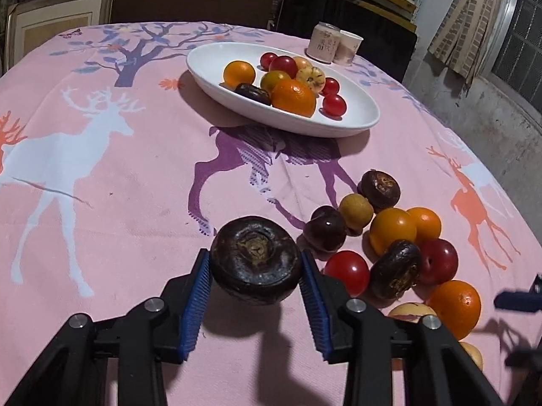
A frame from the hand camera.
Q: The arm nudges the red tomato at (346,265) directly toward the dark fruit at (257,263). In which image direction does the red tomato at (346,265) move, right or left?
A: left
Q: Split the photo with one vertical cut so the dark fruit at (257,263) and the red tomato at (346,265) land in different parts: is the red tomato at (346,265) in the right or left part?
A: right
Q: After a quarter turn to the right, which edge would the pink deer-print cloth at (123,170) be closer to, the bottom or top?
A: top
